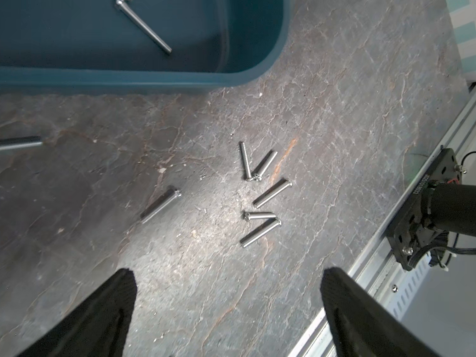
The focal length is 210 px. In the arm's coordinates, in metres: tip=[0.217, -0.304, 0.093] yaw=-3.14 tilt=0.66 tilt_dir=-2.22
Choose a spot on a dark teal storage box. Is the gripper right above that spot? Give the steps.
Dark teal storage box: at (30, 36)
Spot straight below the gripper: (182, 235)
Error right in the picture ≈ -0.094 m
Error up in the picture ≈ 0.120 m
Picture right, in the arm's axes = (cos(yaw), sin(yaw)) = (cos(-3.14), sin(-3.14)) = (-1.000, -0.002)
Picture up, in the arm's axes = (-sin(yaw), cos(yaw)) = (0.002, -1.000)
Move = error right * picture right + error up * picture up = -0.094 * (-1.000, -0.002) + 0.120 * (0.002, -1.000) = (0.094, -0.120) m
Goal = tip + move = (0.217, -0.304) + (0.094, -0.120) = (0.311, -0.424) m
Distance to move = sqrt(0.094^2 + (-0.120)^2) = 0.152 m
Lined up (within 0.02 m)? 0.152 >= 0.02, so no
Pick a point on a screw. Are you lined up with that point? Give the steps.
Screw: at (286, 184)
Spot straight below the gripper: (182, 235)
Error right in the picture ≈ 0.097 m
Error up in the picture ≈ 0.035 m
Picture right, in the arm's axes = (cos(yaw), sin(yaw)) = (cos(-3.14), sin(-3.14)) = (-1.000, -0.002)
Picture up, in the arm's axes = (-sin(yaw), cos(yaw)) = (0.002, -1.000)
Move = error right * picture right + error up * picture up = 0.097 * (-1.000, -0.002) + 0.035 * (0.002, -1.000) = (-0.097, -0.035) m
Goal = tip + move = (0.217, -0.304) + (-0.097, -0.035) = (0.120, -0.339) m
Distance to move = sqrt((-0.097)^2 + (-0.035)^2) = 0.103 m
Lined up (within 0.02 m)? 0.103 >= 0.02, so no
